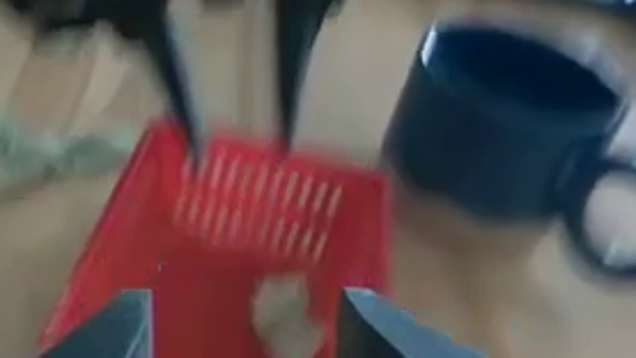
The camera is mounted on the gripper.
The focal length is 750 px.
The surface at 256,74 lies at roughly 50 centimetres from the camera.
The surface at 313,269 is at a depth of 36 centimetres.
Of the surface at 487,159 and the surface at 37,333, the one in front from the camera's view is the surface at 37,333.
